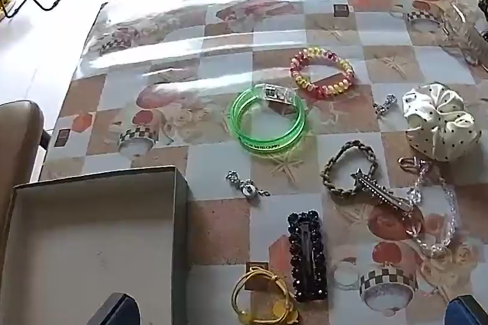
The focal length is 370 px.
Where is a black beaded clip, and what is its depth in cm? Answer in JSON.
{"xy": [307, 250], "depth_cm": 31.3}
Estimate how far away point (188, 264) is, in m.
0.320
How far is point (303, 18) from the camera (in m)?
0.438
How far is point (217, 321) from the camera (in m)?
0.298
